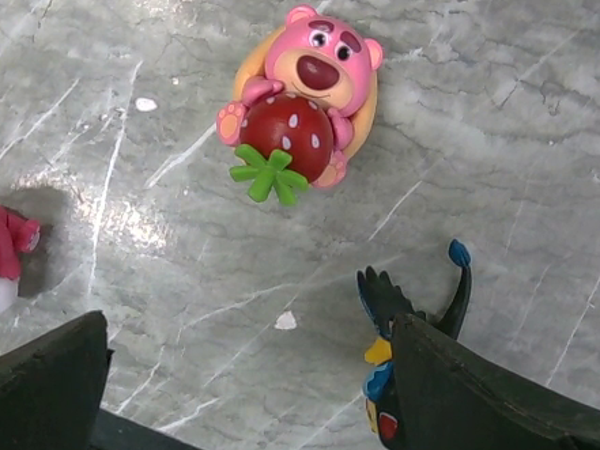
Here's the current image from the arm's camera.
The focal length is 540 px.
less depth (the spot at (263,132) vs the spot at (65,220)):
the spot at (263,132)
excess range of the spot at (415,3) relative to the spot at (78,382):
9.0 centimeters
distance camera to the spot at (37,419):
9.9 centimeters
